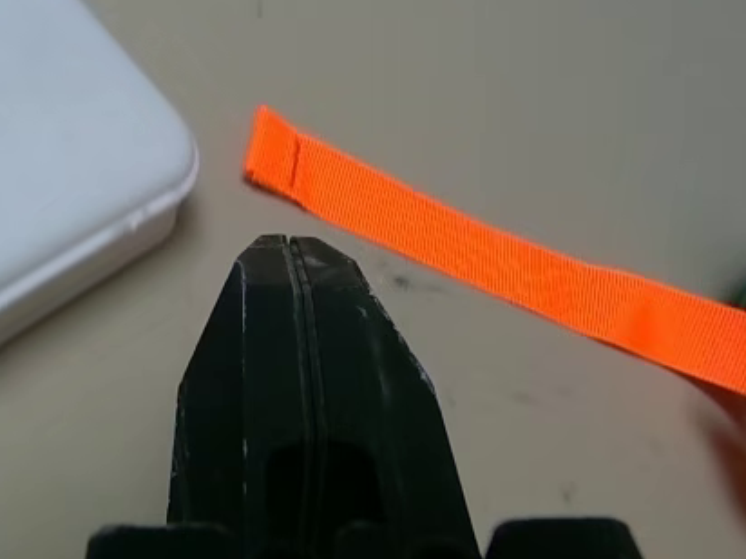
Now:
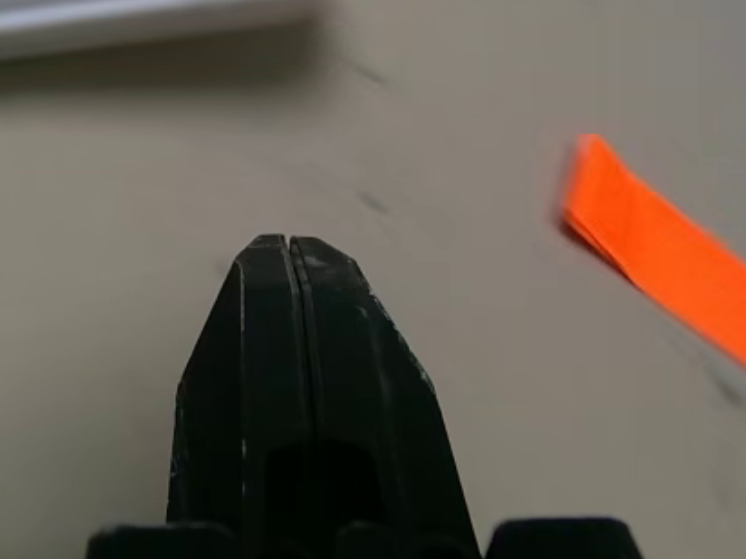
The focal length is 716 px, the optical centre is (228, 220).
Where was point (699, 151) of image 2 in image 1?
[352, 106]
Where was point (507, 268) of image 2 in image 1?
[199, 215]
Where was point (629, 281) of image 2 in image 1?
[302, 209]
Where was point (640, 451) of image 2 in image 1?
hidden
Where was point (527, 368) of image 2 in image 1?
hidden
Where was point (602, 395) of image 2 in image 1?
hidden
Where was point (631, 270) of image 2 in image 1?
[301, 200]
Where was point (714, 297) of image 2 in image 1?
[373, 210]
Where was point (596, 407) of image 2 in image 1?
hidden
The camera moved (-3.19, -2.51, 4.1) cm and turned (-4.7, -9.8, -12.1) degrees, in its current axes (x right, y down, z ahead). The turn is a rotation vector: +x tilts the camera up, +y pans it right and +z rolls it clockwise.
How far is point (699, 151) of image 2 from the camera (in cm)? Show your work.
In image 1: (352, 106)
Lens distortion: small
With the camera's turn undone = (352, 106) rotated by (4.7, 9.8, 12.1) degrees = (515, 82)
Shift in x = 515 − 699 = -184 px
Pixels from centre = 515 − 228 = 287 px
Depth = (focal length × move right − pixels from centre × move ahead) ÷ shift = (716 × (-3.19) − 287 × 4.1) ÷ (-184) = (-2284.04 − 1176.7) ÷ (-184) = -3460.74 ÷ (-184) = 18.8 cm
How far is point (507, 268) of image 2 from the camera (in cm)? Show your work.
In image 1: (199, 215)
Lens distortion: small
With the camera's turn undone = (199, 215) rotated by (4.7, 9.8, 12.1) degrees = (329, 163)
Shift in x = 329 − 507 = -178 px
Pixels from centre = 329 − 228 = 101 px
Depth = (focal length × move right − pixels from centre × move ahead) ÷ shift = (716 × (-3.19) − 101 × 4.1) ÷ (-178) = (-2284.04 − 414.1) ÷ (-178) = -2698.14 ÷ (-178) = 15.2 cm
